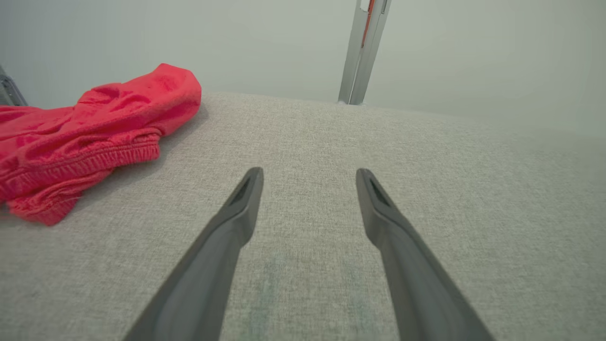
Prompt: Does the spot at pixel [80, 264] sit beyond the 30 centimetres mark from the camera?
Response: No

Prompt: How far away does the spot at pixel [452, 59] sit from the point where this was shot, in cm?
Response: About 58.8 centimetres

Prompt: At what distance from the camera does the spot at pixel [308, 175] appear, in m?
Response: About 0.207 metres

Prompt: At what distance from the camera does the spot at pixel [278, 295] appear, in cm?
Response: About 13.0 centimetres

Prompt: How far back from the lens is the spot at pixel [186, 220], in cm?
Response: About 16.0 centimetres

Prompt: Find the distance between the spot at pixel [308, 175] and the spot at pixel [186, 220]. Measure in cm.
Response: About 10.3 centimetres

